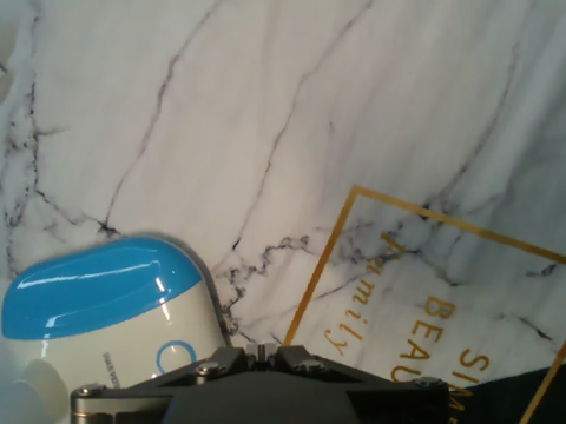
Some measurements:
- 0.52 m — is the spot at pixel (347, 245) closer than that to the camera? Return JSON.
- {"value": true}
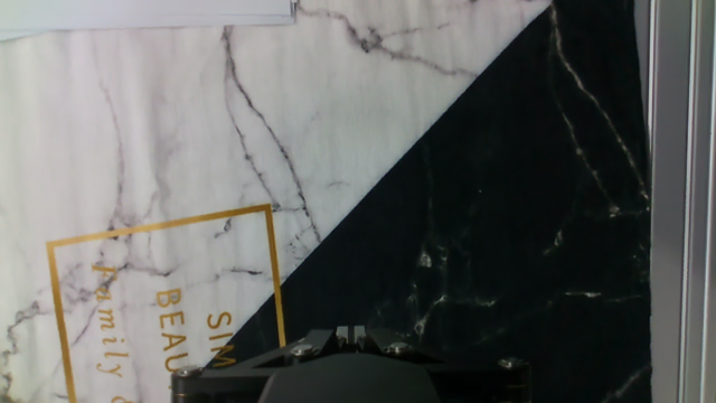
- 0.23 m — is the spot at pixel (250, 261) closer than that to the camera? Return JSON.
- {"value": false}
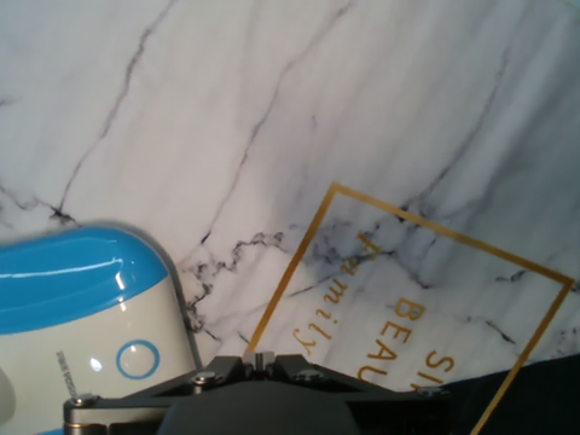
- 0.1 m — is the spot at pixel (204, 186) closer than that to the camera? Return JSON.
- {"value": false}
